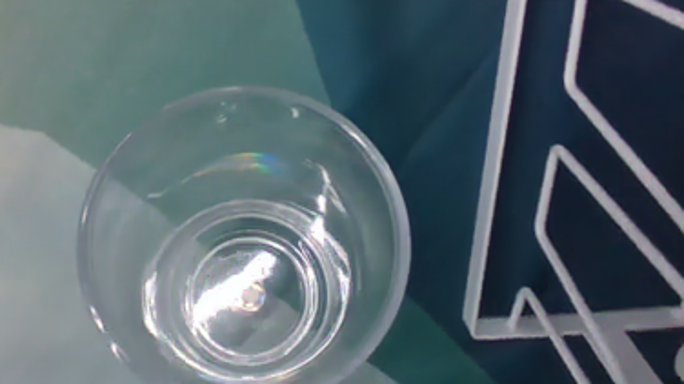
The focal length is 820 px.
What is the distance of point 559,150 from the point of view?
14.43 inches

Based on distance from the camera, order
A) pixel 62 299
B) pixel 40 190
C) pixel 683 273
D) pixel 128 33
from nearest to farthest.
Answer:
pixel 128 33 → pixel 40 190 → pixel 62 299 → pixel 683 273

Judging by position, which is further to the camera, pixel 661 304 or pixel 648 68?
pixel 661 304

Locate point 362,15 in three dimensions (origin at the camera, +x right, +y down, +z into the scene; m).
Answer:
(0.008, -0.070, 0.330)

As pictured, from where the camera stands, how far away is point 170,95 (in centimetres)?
33.1

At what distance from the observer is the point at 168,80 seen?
32.8 cm

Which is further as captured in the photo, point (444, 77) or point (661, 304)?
point (661, 304)

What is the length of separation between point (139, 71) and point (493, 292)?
0.20m

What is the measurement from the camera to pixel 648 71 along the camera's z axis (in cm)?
36.3

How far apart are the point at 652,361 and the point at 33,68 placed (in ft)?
1.11

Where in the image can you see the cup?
(244, 253)

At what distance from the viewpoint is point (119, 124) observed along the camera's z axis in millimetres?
332

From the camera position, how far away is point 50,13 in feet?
1.00

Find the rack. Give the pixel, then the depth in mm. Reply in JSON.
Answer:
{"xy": [497, 155], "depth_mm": 370}

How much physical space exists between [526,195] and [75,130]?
20.1 cm

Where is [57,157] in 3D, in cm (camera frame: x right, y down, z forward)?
(-11.9, -1.4, 33.4)

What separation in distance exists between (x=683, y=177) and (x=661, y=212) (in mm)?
19

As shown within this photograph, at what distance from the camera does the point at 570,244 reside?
1.312 feet

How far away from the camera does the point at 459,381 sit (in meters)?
0.43
